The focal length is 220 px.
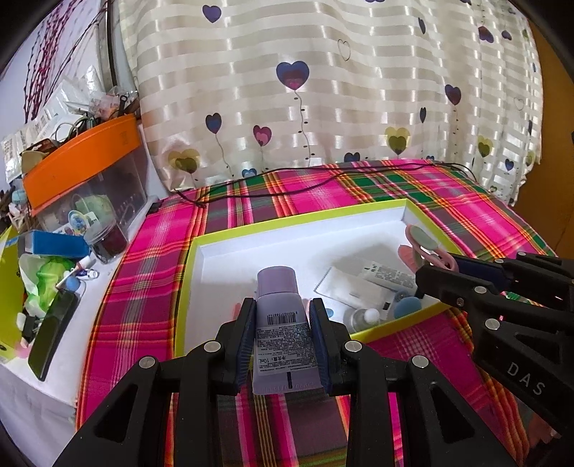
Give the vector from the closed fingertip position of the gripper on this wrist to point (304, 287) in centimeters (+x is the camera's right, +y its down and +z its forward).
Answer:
(1.9, 0.6, 8.9)

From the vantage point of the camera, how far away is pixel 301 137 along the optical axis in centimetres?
44.4

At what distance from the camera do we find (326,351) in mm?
78

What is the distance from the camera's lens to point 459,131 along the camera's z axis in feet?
1.485

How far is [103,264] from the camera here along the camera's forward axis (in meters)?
0.290

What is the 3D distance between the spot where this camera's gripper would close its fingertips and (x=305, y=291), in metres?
0.088

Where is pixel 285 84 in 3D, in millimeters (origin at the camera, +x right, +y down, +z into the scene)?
(0, -324, 359)

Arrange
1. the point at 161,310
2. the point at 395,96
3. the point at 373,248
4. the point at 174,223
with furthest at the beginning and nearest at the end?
the point at 395,96
the point at 174,223
the point at 373,248
the point at 161,310

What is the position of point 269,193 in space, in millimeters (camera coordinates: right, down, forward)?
(-28, -95, 385)

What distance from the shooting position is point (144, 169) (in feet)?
1.423

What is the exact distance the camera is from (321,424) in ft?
0.395

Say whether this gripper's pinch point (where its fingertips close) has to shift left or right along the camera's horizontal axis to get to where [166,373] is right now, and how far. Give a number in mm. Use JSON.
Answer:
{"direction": "left", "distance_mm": 45}

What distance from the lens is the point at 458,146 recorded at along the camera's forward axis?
48.1 cm

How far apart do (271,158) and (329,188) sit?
0.176 meters

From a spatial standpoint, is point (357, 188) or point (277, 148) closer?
point (357, 188)

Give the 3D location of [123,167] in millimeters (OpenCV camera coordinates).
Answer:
(-336, -165, 349)

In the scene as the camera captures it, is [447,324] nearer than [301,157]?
Yes

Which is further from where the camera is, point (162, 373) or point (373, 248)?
point (373, 248)

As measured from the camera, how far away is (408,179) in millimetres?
391

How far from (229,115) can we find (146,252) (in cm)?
31.7

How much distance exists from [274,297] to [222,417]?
0.115 m

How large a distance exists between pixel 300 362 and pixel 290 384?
0.012 meters

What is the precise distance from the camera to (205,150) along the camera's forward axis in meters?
0.416

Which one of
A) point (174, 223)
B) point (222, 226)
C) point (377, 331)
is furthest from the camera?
point (174, 223)

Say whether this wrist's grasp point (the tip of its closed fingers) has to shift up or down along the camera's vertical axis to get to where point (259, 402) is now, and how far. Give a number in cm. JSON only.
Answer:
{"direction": "down", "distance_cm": 8.4}

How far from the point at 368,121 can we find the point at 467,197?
27.9cm

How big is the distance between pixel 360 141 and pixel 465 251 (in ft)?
1.146
